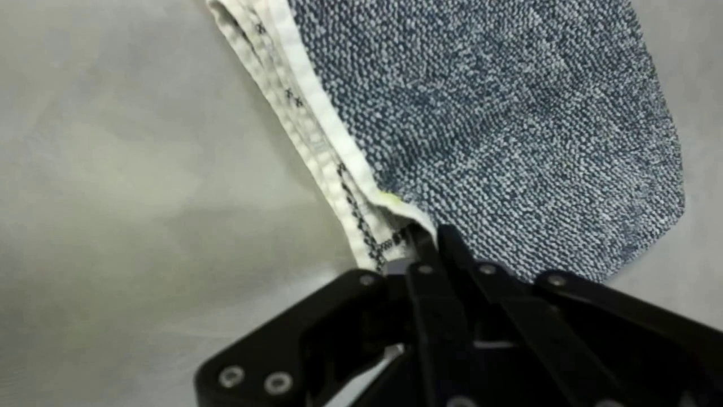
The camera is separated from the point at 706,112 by 34 centimeters.
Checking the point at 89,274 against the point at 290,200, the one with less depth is the point at 89,274.
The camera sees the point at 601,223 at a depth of 22 centimeters.
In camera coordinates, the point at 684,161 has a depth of 32 centimeters.
